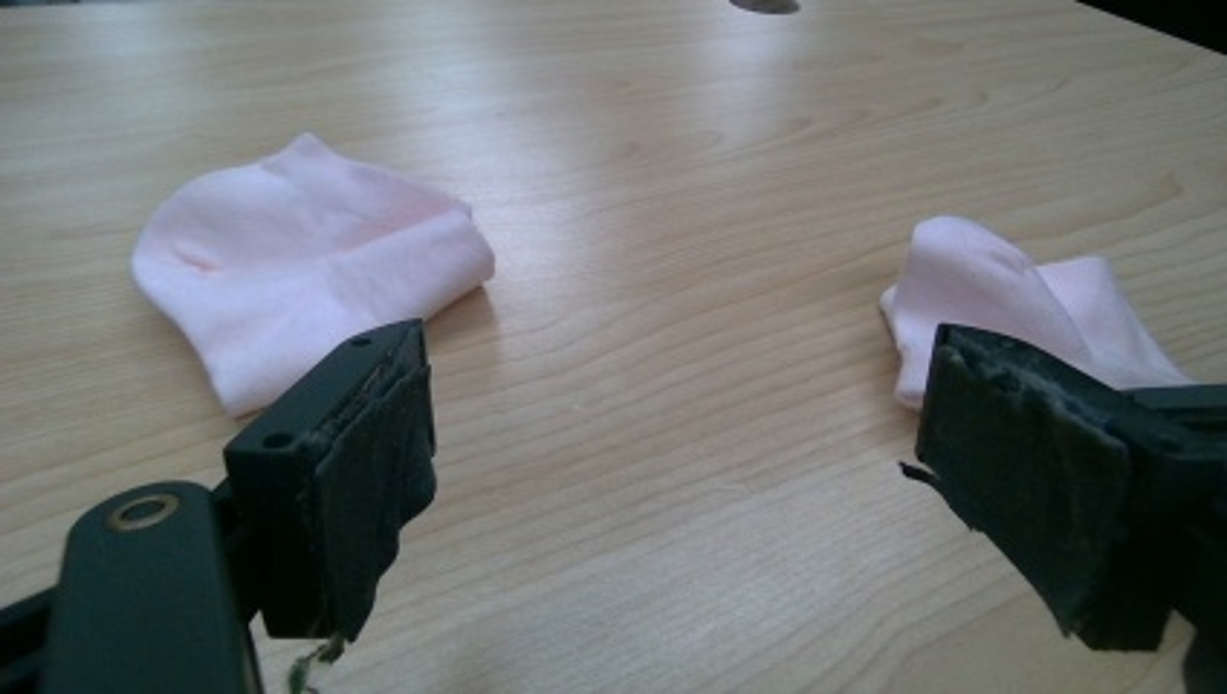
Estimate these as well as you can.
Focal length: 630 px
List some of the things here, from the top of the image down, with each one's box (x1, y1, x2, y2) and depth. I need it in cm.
- pink cloth: [130, 133, 495, 416], 18.4 cm
- pink cloth: [880, 217, 1189, 408], 18.4 cm

